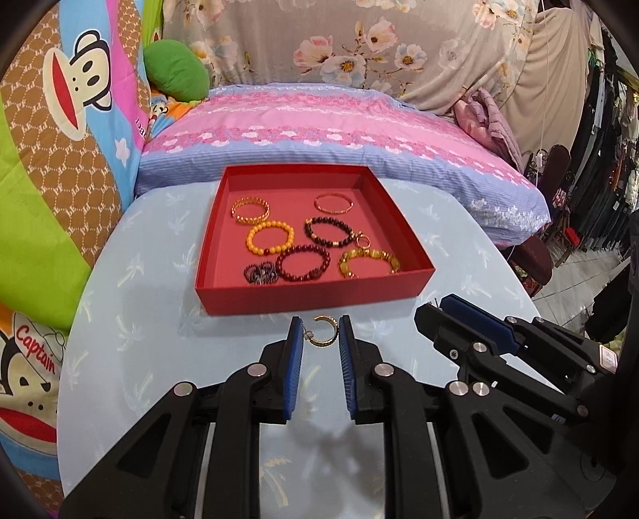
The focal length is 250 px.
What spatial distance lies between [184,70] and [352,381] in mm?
1003

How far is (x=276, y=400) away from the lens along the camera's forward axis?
6.8cm

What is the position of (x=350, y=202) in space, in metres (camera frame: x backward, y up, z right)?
(-0.394, 0.093, 0.051)

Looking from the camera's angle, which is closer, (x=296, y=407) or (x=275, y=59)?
(x=296, y=407)

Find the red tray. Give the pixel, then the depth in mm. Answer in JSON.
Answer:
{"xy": [312, 298], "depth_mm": 236}

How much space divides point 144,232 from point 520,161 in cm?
145.4

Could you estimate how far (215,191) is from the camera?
39.1 cm

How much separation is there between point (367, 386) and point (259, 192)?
37.2 centimetres

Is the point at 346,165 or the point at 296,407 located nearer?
the point at 296,407

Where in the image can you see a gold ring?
[364, 240]

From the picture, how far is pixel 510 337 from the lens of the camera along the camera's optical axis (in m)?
0.098

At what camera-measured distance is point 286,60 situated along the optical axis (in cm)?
85.4

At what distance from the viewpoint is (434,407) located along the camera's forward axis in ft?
0.207

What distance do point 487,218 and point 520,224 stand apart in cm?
14.7

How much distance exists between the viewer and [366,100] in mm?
909

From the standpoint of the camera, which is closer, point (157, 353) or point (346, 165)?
point (157, 353)

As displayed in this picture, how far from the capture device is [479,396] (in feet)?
0.189

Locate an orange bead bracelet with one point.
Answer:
(270, 238)

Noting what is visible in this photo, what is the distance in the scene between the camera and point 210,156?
0.423 meters

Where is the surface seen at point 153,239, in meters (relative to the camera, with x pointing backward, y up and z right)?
(-0.297, 0.029, -0.242)
